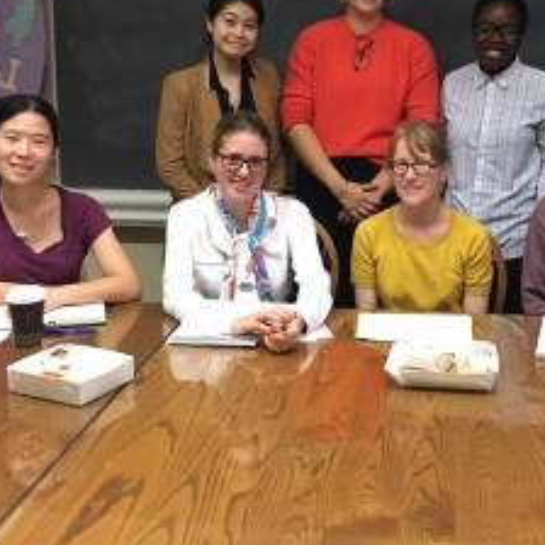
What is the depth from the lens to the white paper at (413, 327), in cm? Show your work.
Edges: (354, 326), (472, 329)
Actual size parallel to the image plane ~ 26.8 cm
Size in the image = sqrt((472 - 354)**2 + (329 - 326)**2) = 118 px
Focal length ~ 920 px
Distance = focal length * actual size / size in the image = 920 * 26.8 / 118 = 208.9 cm
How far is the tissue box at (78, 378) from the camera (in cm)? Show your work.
Edges: (11, 363), (128, 382)
Actual size parallel to the image plane ~ 22.1 cm
Size in the image = sqrt((128 - 11)**2 + (382 - 363)**2) = 119 px
Distance = focal length * actual size / size in the image = 920 * 22.1 / 119 = 170.9 cm
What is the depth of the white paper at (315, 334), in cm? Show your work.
Edges: (300, 341), (331, 330)
Actual size parallel to the image plane ~ 7.4 cm
Size in the image = sqrt((331 - 300)**2 + (341 - 330)**2) = 33 px
Distance = focal length * actual size / size in the image = 920 * 7.4 / 33 = 206.3 cm
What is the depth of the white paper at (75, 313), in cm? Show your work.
Edges: (44, 317), (107, 313)
Actual size parallel to the image plane ~ 14.8 cm
Size in the image = sqrt((107 - 44)**2 + (317 - 313)**2) = 63 px
Distance = focal length * actual size / size in the image = 920 * 14.8 / 63 = 216.1 cm
